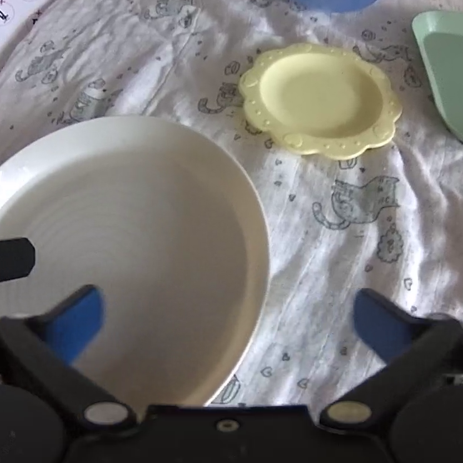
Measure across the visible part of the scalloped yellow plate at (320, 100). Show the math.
Real size ≈ 9.9 cm
Edges: (239, 88), (401, 114)
Size in the image = √((401 - 239)² + (114 - 88)²) = 164 px
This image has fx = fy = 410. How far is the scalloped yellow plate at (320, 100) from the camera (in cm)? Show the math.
Depth = focal length × real size / size in the image = 410 × 9.9 / 164 = 24.8 cm
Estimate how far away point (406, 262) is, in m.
0.18
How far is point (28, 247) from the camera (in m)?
0.17
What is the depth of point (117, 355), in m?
0.17
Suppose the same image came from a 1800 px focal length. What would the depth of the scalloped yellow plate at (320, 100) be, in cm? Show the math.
Depth = focal length × real size / size in the image = 1800 × 9.9 / 164 = 108.7 cm
